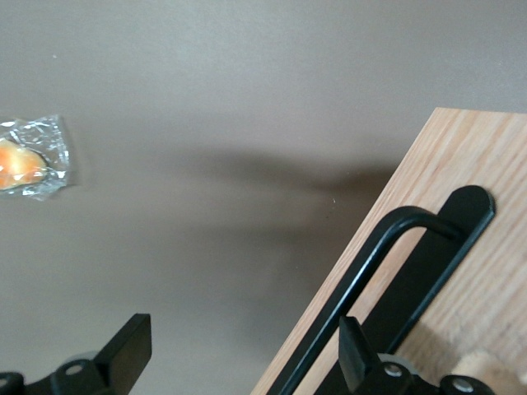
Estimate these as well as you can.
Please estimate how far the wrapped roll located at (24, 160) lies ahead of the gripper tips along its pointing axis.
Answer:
~7.9 in
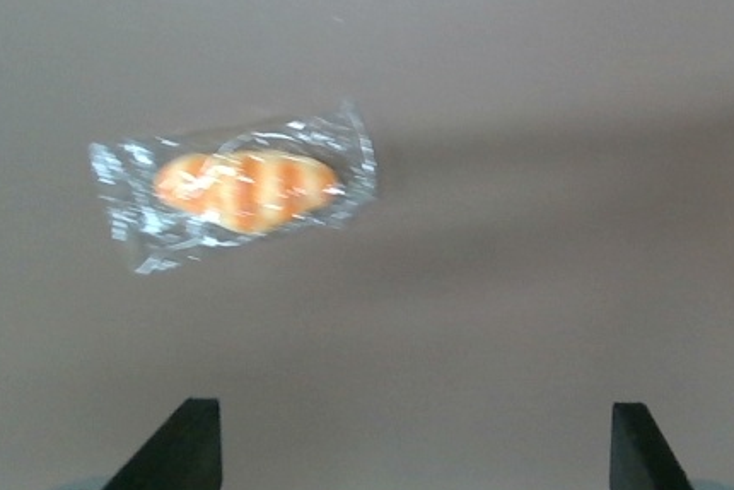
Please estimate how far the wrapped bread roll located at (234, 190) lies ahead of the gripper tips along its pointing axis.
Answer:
~12.6 in
